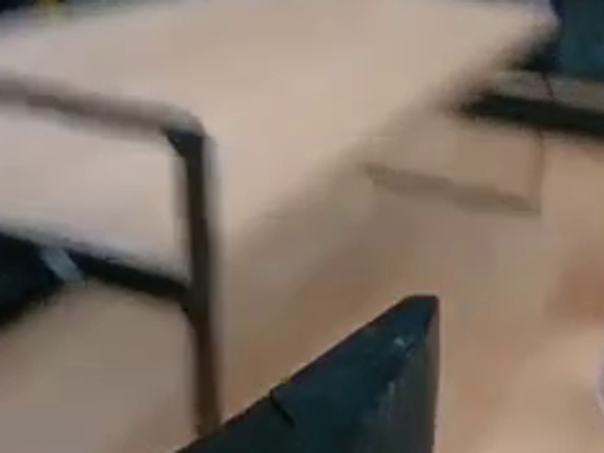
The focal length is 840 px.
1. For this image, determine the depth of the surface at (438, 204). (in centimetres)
Roughly 57.9 cm
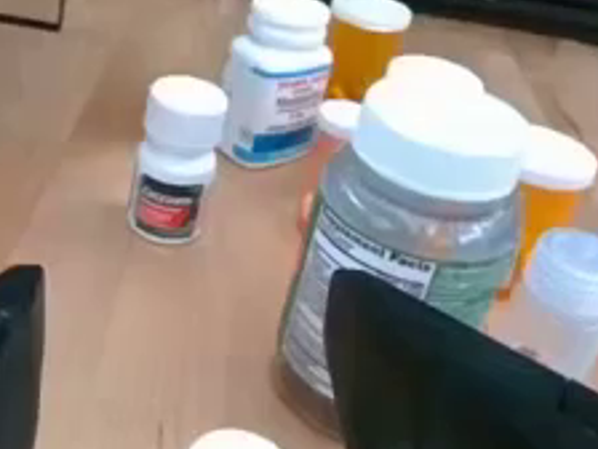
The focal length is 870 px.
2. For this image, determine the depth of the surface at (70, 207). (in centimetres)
Roughly 38.3 cm
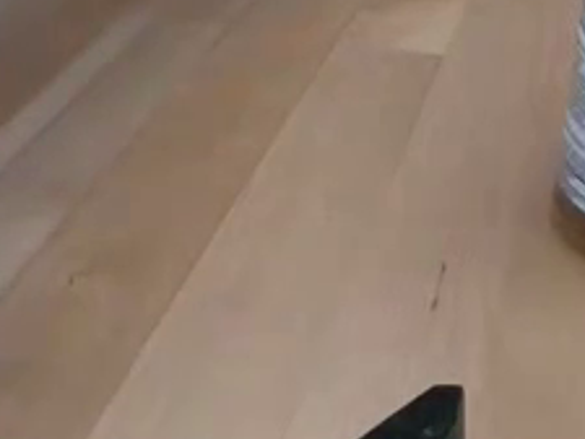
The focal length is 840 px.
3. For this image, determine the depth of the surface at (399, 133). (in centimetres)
Roughly 32.1 cm
